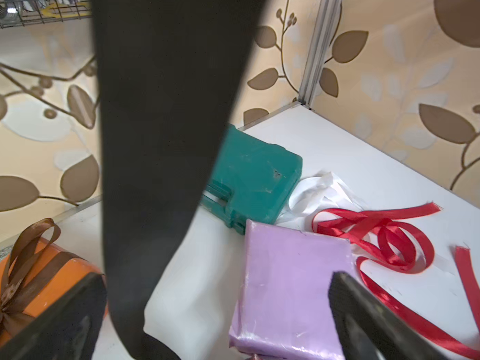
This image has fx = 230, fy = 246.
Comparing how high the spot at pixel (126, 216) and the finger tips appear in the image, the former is higher.
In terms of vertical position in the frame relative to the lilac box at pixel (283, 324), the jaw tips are further up.
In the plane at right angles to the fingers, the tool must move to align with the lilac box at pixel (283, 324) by 0.071 metres right and 0.175 metres down.
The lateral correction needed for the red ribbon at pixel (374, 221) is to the right.
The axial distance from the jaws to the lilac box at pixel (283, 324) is 0.079 metres.
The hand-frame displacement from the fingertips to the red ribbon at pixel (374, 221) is 0.262 metres right, 0.179 metres down and 0.230 metres forward.
